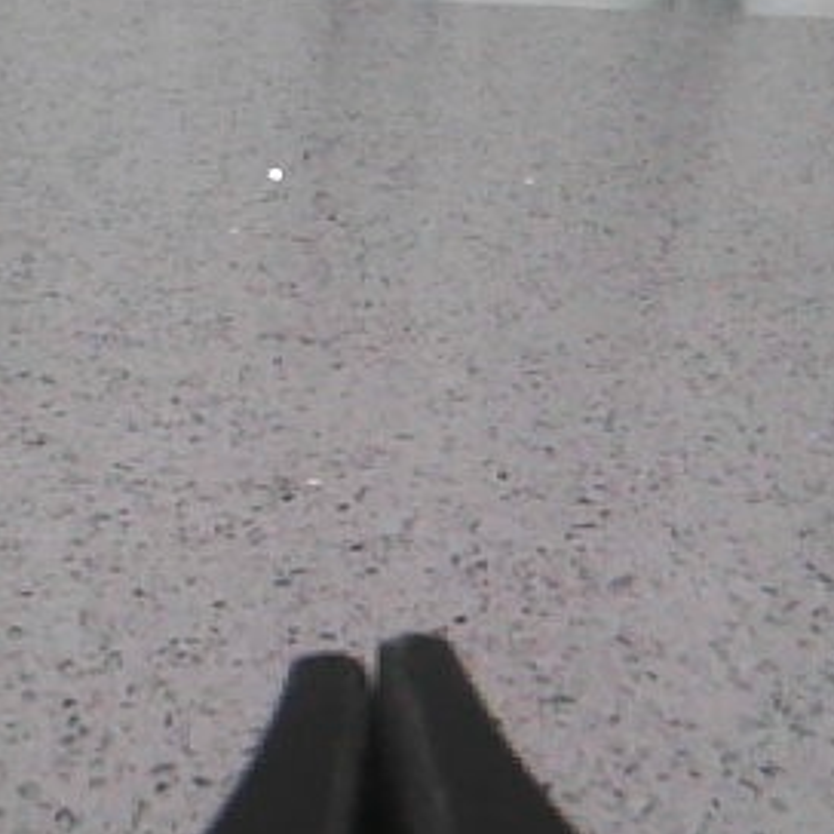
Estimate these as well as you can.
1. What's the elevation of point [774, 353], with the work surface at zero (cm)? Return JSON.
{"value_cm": 0.0}
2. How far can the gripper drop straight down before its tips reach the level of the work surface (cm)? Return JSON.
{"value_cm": 7.3}
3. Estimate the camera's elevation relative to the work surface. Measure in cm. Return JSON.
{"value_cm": 15.5}
